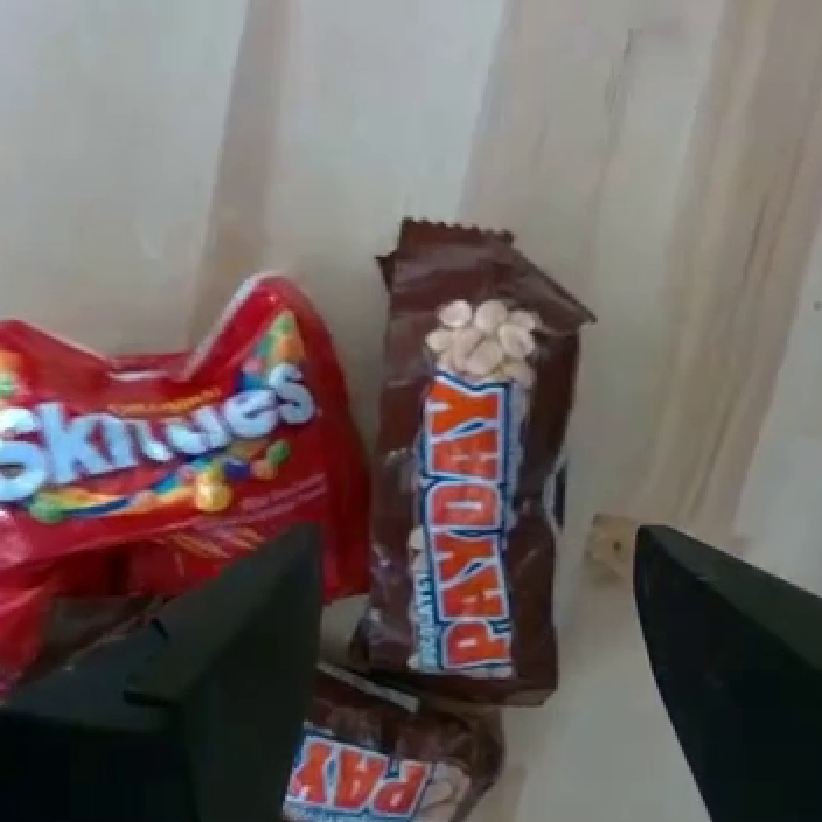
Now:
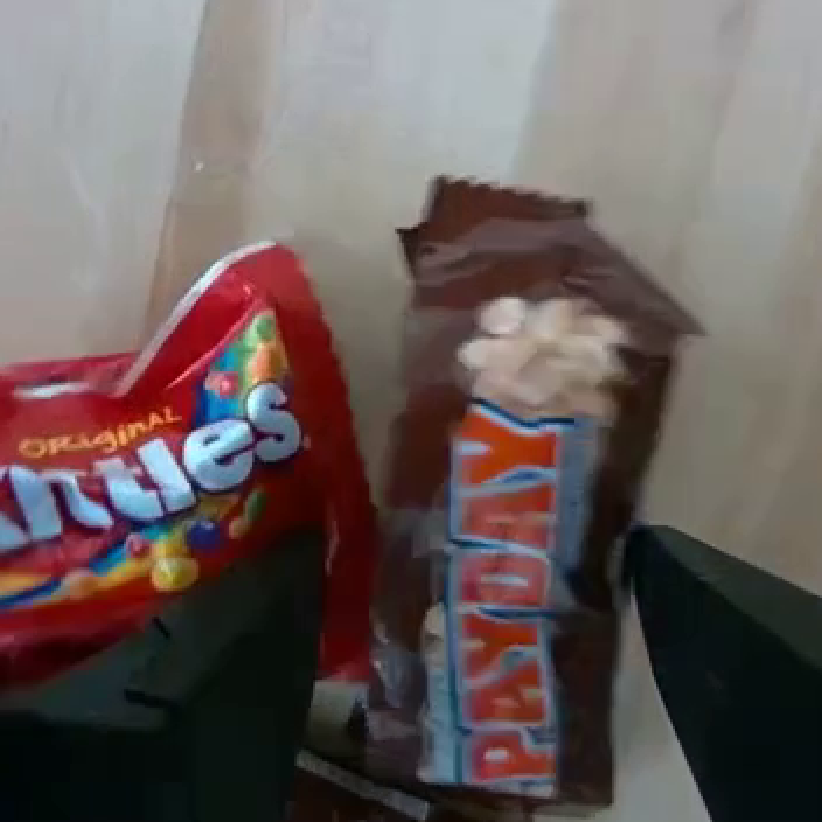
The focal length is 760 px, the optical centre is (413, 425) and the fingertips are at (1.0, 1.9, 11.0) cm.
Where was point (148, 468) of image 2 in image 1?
[196, 420]
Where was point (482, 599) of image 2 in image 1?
[450, 522]
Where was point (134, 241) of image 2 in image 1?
[180, 275]
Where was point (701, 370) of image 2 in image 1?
[599, 347]
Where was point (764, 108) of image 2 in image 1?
[639, 158]
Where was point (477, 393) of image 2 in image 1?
[439, 367]
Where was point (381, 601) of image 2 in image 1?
[377, 527]
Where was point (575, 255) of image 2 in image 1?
[504, 270]
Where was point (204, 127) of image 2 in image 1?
[229, 191]
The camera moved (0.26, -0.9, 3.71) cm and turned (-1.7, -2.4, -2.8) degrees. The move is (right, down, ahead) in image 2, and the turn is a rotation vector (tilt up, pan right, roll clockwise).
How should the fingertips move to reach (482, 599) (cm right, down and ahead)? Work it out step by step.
In image 1: (450, 522)
Lens distortion: small
Without the rotation = (450, 522) rotated by (1.7, 2.4, 2.8) degrees = (478, 502)
Shift in y = 502 - 599 = -97 px
Pixels from centre = 502 - 425 = 77 px
Depth = (focal length * move down - pixels from centre * move ahead) / shift = (760 * (-0.9) - 77 * 3.71) / (-97) = (-684 - 285.67) / (-97) = -969.67 / (-97) = 10.0 cm
Right of the camera = (x - centre x) * depth / focal length = (482 - 413) * 10.0 / 760 = 0.9 cm
Down from the camera = (y - centre y) * depth / focal length = (599 - 425) * 10.0 / 760 = 2.3 cm
Offset = (right, down, depth) - fingertips = (0.9, 2.3, 10.0) - (1.0, 1.9, 11.0) = (-0.1, 0.4, -1.0) cm
Would closing now pinch that exact spot? yes
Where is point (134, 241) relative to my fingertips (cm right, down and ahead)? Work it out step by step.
In image 1: (180, 275)
Lens distortion: small
Without the rotation = (180, 275) rotated by (1.7, 2.4, 2.8) degrees = (221, 243)
Shift in x = 221 - 134 = 87 px
Pixels from centre = 221 - 413 = -192 px
Depth = (focal length * move right - pixels from centre * move ahead) / shift = (760 * 0.26 - (-192) * 3.71) / 87 = (197.6 - (-712.32)) / 87 = 909.92 / 87 = 10.5 cm
Right of the camera = (x - centre x) * depth / focal length = (134 - 413) * 10.5 / 760 = -3.9 cm
Down from the camera = (y - centre y) * depth / focal length = (241 - 425) * 10.5 / 760 = -2.5 cm
Offset = (right, down, depth) - fingertips = (-3.9, -2.5, 10.5) - (1.0, 1.9, 11.0) = (-4.9, -4.4, -0.5) cm
Would closing now pinch that exact spot? no
